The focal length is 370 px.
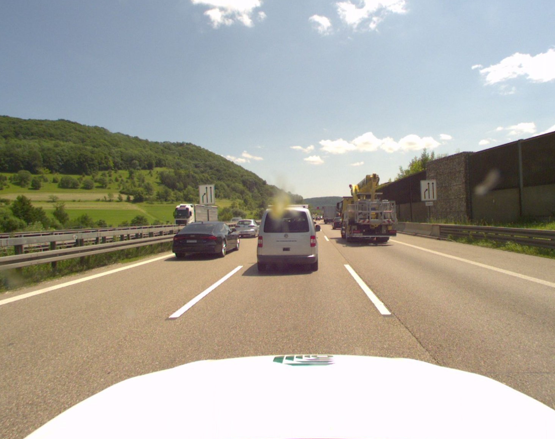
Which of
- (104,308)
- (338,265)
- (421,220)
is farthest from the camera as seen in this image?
(421,220)

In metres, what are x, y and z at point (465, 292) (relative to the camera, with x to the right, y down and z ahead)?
(3.63, 1.39, 6.89)

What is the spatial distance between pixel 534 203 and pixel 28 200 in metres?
92.9

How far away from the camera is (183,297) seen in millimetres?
7278

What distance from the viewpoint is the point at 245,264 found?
12.0 m

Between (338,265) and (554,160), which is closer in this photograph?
(338,265)

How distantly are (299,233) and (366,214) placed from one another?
40.9ft

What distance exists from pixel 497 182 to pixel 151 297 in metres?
23.7

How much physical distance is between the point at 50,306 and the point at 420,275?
7.96m

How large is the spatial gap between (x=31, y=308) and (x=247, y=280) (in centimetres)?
421

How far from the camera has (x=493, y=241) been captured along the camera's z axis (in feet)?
53.3

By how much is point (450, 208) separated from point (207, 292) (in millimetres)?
25677

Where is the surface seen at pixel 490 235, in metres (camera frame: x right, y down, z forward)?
(10.06, 0.75, 16.81)

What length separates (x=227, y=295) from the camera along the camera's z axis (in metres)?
7.32

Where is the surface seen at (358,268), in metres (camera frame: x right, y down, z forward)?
(2.35, 1.39, 10.47)

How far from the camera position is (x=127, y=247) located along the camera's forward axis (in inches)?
575

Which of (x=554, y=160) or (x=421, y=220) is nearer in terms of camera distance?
(x=554, y=160)

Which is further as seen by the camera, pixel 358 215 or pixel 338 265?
pixel 358 215

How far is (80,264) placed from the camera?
486 inches

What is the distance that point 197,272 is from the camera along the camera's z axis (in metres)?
10.5

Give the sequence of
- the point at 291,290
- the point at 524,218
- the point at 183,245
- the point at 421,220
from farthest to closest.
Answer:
the point at 421,220 → the point at 524,218 → the point at 183,245 → the point at 291,290

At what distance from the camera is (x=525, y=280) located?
26.4 ft

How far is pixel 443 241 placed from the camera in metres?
20.3
